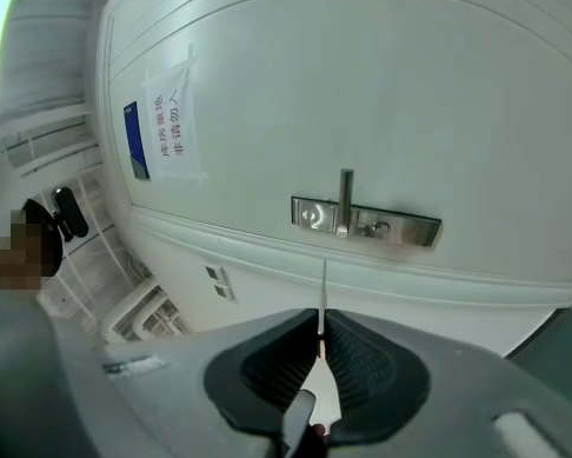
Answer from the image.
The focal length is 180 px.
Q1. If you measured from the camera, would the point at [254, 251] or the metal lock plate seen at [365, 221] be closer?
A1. Of the point at [254, 251] and the metal lock plate seen at [365, 221], the lower depth value goes to the metal lock plate seen at [365, 221].

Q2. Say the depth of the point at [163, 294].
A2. The point at [163, 294] has a depth from the camera of 121.8 centimetres.

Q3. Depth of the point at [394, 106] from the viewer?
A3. The point at [394, 106] appears at a camera distance of 22.3 centimetres.

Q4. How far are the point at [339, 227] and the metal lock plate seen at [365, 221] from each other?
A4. The distance separating the point at [339, 227] and the metal lock plate seen at [365, 221] is roughly 7.5 centimetres.

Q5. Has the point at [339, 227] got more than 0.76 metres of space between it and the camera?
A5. No.

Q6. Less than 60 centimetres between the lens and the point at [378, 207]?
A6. Yes.

